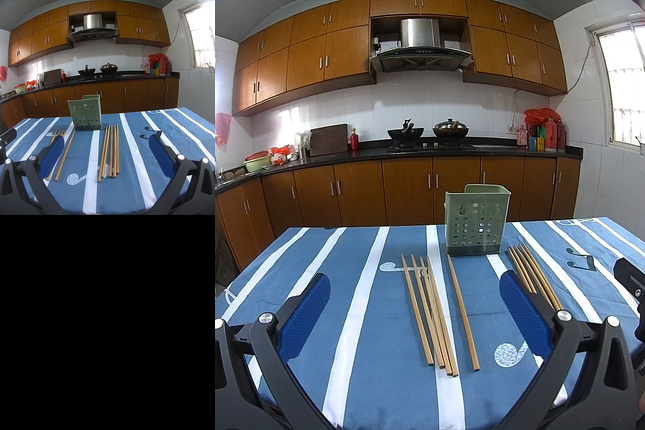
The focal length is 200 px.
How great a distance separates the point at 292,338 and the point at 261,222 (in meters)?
1.879

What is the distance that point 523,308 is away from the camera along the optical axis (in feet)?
0.278

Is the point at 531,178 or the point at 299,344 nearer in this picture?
the point at 299,344

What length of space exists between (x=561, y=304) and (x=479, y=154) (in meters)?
1.375

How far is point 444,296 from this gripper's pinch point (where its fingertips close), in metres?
0.220

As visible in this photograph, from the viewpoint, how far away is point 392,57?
1.275m

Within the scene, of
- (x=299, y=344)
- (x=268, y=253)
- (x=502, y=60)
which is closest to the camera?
(x=299, y=344)

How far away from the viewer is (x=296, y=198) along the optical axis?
142.6cm

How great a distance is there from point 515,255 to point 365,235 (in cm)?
37.7

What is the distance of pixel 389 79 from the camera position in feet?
5.470

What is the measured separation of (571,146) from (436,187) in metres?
1.557

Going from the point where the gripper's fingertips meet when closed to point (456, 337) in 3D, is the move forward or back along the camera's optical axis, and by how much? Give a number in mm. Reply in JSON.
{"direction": "forward", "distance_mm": 112}

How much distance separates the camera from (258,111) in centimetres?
143.2

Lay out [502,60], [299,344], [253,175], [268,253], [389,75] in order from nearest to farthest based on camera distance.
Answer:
[299,344], [268,253], [253,175], [502,60], [389,75]

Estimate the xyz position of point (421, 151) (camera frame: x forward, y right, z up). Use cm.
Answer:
(144.2, -5.8, 46.2)

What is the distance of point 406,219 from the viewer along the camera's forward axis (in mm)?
1621

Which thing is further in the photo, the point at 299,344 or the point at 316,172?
the point at 316,172

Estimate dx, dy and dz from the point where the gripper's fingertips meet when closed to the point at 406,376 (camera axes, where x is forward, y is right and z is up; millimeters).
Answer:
(54, -13, -156)

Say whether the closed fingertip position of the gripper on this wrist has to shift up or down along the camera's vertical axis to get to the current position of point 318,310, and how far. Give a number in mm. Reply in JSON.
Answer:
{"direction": "down", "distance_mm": 18}

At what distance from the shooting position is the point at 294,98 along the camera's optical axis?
1.510 m

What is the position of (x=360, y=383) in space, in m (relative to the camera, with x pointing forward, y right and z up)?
(0.167, -0.077, -0.198)

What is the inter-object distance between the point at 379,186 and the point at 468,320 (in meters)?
1.351

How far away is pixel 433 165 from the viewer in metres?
1.487

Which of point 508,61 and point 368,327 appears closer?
point 368,327

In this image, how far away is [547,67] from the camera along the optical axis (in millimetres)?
1413

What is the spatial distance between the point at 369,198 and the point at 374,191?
0.061 m

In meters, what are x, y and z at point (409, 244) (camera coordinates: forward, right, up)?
(0.484, -0.049, -0.070)
